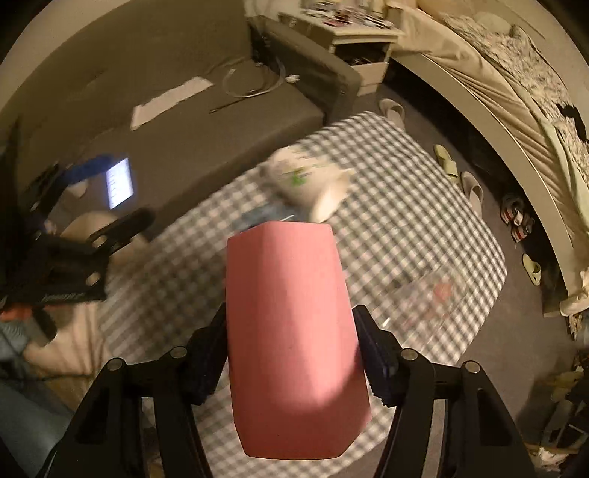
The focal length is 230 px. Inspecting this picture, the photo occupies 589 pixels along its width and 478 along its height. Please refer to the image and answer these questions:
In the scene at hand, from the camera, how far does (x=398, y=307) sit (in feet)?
0.847

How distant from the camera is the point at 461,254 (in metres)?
0.285

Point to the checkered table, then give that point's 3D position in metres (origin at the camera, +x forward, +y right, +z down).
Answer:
(407, 236), at (0.289, 0.154, -0.004)

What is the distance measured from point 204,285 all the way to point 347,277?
170mm

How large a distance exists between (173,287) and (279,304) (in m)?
0.227

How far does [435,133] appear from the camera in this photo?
41.59 inches

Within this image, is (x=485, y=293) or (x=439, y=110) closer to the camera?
(x=485, y=293)

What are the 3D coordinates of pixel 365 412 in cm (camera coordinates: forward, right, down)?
(7.5, 3.1, 7.4)

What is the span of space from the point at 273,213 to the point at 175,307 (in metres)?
0.165

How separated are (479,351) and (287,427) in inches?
45.80

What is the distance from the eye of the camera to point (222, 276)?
26.1 cm

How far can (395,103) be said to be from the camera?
40.65 inches

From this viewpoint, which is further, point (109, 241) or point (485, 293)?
point (485, 293)

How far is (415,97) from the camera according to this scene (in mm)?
1154

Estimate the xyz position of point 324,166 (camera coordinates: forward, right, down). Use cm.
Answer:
(23.7, 3.2, -7.7)

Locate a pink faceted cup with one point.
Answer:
(291, 334)

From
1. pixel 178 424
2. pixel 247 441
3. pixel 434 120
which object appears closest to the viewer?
pixel 178 424

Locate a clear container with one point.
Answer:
(430, 300)

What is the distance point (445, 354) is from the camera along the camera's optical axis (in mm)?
237

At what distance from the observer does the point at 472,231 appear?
298mm
